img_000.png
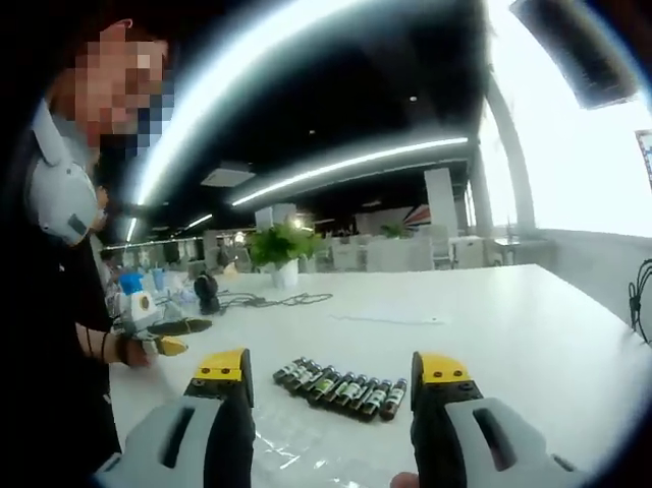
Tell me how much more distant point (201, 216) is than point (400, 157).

0.95 m.

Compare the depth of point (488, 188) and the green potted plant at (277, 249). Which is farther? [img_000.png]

Point (488, 188).

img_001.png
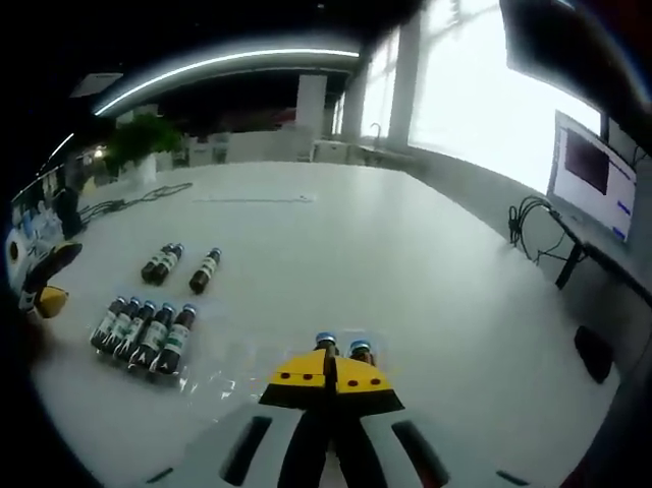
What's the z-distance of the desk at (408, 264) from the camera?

0.28 m.

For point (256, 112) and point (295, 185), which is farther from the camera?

Point (256, 112).

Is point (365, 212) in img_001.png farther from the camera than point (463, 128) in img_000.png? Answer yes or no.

No.

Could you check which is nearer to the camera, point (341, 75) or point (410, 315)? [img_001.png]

Point (410, 315).

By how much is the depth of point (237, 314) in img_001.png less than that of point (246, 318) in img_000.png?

0.42 m.

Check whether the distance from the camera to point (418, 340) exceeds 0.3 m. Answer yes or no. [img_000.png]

Yes.

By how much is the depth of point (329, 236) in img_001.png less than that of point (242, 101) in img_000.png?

1.68 m.

